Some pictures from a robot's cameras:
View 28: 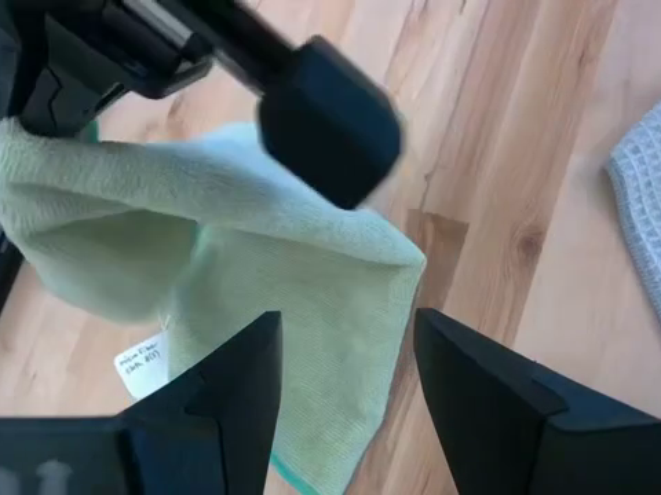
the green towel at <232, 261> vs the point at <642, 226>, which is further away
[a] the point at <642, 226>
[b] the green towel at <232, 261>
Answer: [b] the green towel at <232, 261>
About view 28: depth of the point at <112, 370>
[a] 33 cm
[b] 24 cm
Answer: [a] 33 cm
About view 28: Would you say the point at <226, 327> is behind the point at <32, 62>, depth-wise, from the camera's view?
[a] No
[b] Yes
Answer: [b] Yes
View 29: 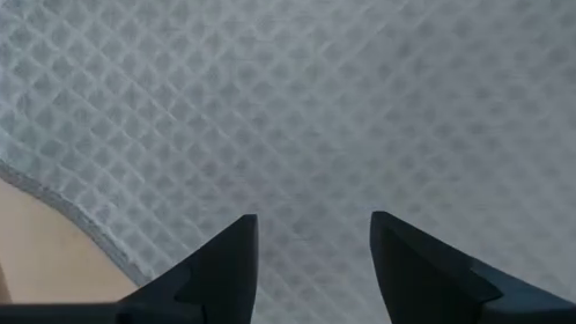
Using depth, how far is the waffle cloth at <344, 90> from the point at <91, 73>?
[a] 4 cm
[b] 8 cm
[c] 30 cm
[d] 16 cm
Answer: [b] 8 cm
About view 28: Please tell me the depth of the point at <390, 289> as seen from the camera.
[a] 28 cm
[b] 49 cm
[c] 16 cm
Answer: [a] 28 cm
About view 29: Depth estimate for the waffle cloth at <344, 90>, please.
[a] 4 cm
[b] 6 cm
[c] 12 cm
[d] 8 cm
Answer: [c] 12 cm
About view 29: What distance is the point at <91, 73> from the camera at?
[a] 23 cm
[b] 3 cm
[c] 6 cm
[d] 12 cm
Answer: [d] 12 cm
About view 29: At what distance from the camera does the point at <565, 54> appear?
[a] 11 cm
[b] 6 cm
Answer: [a] 11 cm
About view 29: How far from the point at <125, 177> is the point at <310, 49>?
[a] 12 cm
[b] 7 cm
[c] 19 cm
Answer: [b] 7 cm
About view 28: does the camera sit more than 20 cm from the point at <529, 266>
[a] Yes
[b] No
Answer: [a] Yes
